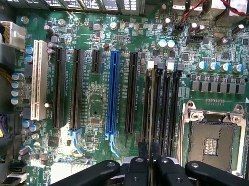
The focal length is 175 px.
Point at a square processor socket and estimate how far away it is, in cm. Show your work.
Location: (212, 143)
Edge pixels: (189, 142), (231, 147)
Apparent span = sqrt((231 - 189)^2 + (147 - 142)^2) = 42 px
True span: about 4.9 cm
Depth = focal length * true span / apparent span = 175 * 4.9 / 42 = 20.4 cm
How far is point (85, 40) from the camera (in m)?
0.193
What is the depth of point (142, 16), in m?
0.192
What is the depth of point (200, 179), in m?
0.097
